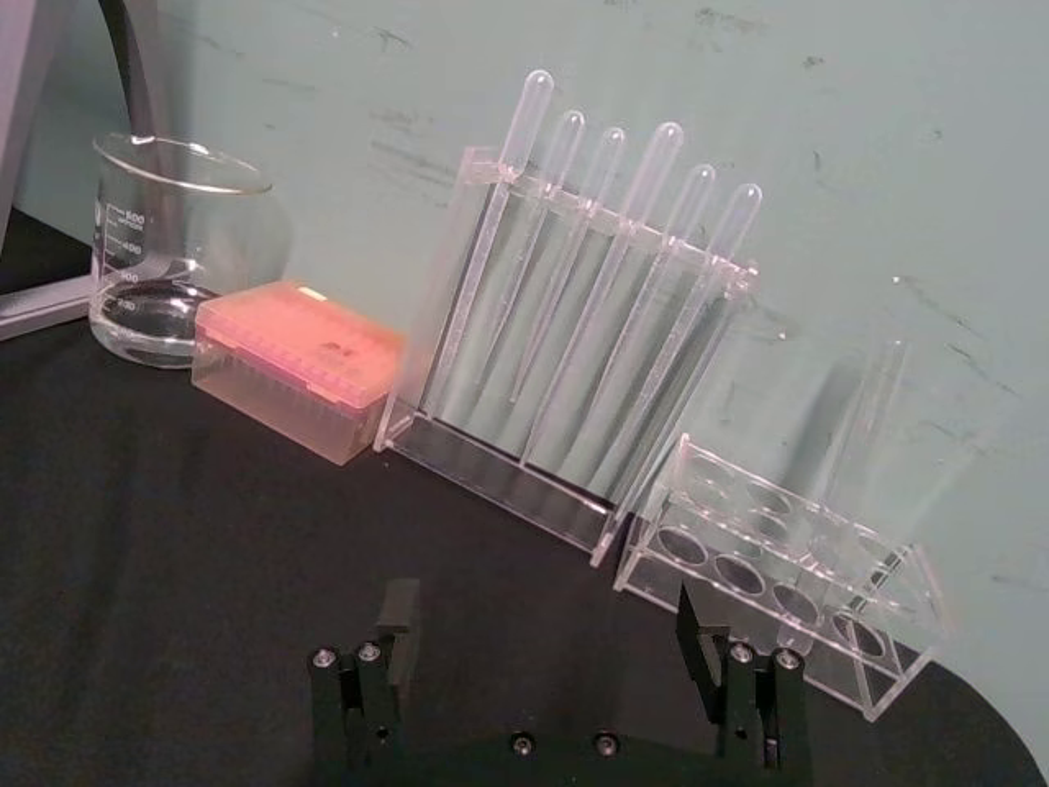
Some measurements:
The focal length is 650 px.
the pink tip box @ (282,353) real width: 11.8 centimetres
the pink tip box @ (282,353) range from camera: 36.0 centimetres
